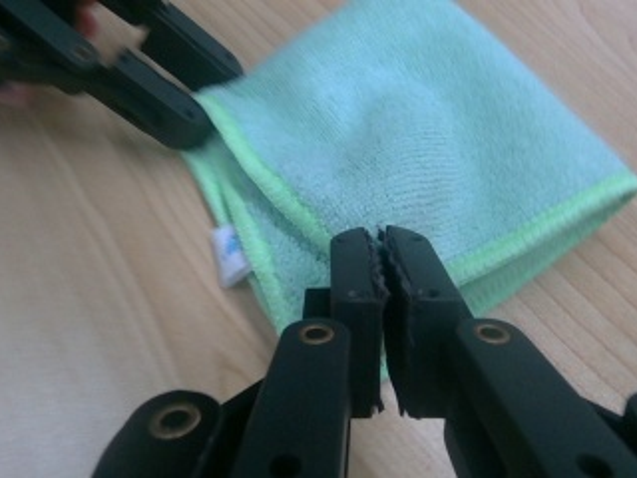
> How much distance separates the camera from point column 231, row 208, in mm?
Close to 150mm.
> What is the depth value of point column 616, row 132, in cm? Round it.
17cm from the camera.
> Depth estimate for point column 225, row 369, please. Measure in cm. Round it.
The depth is 14cm.
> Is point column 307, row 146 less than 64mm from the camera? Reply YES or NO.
NO
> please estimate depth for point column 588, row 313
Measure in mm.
140mm, roughly.
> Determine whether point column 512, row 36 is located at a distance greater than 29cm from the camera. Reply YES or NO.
NO
